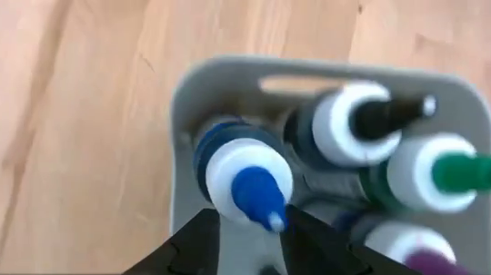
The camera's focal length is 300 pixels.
**Question:** Say how the jaws should travel, in their own frame, to arrive at the green nozzle at pixel (465, 172). (in inches) Answer in JSON. Use signs: + is right and down and forward.
**Answer:** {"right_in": 2.5, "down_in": -0.9, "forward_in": -0.5}

**Question:** Please give the horizontal and the vertical move that line up the jaws with the small white cap at pixel (416, 191). (in inches) Answer in JSON. Count right and down as positive.
**Answer:** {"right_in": 2.2, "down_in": -0.5}

